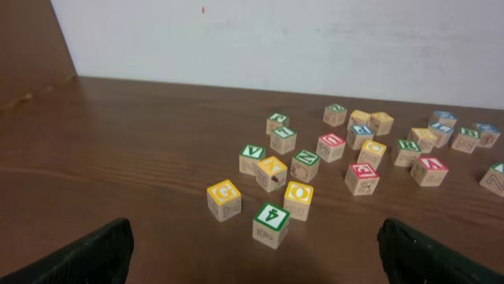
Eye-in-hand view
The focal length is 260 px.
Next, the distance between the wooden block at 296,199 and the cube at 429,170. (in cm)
roughly 19.4 centimeters
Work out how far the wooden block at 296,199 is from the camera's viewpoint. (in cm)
About 28.7 centimeters.
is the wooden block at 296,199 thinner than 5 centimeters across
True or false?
true
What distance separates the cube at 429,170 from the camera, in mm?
The cube at 429,170 sits about 337 millimeters away.
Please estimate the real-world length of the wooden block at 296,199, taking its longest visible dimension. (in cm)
I'd guess 4.1 centimeters.
